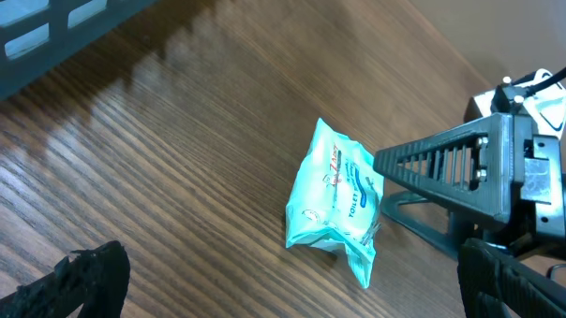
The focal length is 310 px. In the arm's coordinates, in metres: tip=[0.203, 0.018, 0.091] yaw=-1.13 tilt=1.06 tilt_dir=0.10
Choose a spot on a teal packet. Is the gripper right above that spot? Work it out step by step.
Teal packet: at (332, 209)
Going straight down, the gripper lands at: (200, 284)
Gap right in the picture ≈ 0.074 m
Gap up in the picture ≈ 0.050 m
Picture right, in the arm's axes = (cos(yaw), sin(yaw)) = (cos(-1.13), sin(-1.13)) = (0.427, -0.904)
Picture up, in the arm's axes = (-sin(yaw), cos(yaw)) = (0.904, 0.427)
Move = gap right × picture right + gap up × picture up = 0.074 × (0.427, -0.904) + 0.050 × (0.904, 0.427) = (0.077, -0.046) m
Target = tip + move = (0.203, 0.018) + (0.077, -0.046) = (0.280, -0.028) m
Length of the move = √(0.077² + (-0.046)²) = 0.090 m
Lined up (within 0.02 m)? 0.090 ≥ 0.02, so no
